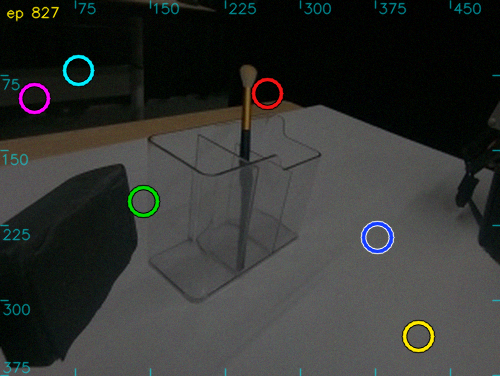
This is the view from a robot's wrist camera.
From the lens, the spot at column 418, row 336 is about 0.24 m away.
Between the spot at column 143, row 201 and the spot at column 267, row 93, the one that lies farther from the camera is the spot at column 267, row 93.
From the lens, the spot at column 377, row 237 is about 0.35 m away.
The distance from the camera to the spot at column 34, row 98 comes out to 1.65 m.
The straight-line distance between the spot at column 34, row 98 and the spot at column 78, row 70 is 0.22 m.
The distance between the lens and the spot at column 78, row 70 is 1.71 m.
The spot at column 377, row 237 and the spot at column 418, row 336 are 0.12 m apart.
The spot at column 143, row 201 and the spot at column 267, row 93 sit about 1.25 m from each other.
